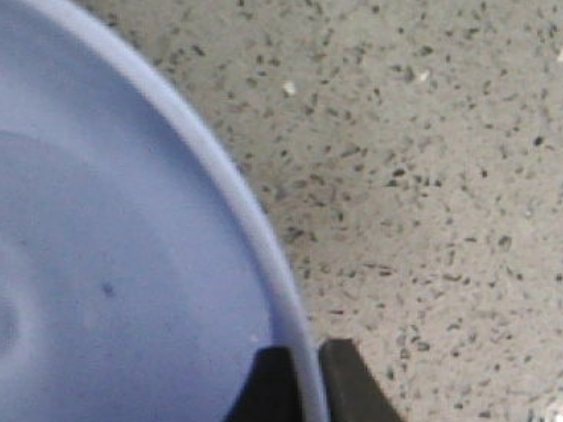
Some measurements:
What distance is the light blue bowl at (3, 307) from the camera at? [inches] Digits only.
6.3
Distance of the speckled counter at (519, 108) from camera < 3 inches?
no
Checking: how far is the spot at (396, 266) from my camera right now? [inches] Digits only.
6.8
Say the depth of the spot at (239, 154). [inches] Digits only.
6.8
